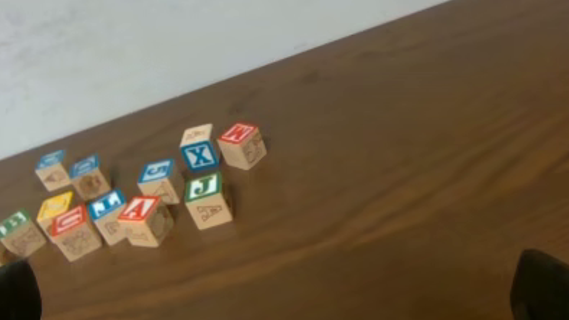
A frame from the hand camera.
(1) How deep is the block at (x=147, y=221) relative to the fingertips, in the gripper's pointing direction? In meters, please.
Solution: 0.234 meters.
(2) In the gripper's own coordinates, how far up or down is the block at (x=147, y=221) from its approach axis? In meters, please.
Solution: Down by 0.147 meters.
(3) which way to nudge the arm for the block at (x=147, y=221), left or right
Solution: Left.
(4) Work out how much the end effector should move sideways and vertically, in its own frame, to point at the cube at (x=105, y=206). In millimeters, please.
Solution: Left by 139 millimeters / down by 153 millimeters.
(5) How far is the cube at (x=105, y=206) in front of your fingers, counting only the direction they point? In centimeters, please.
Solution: 26.2 centimeters.
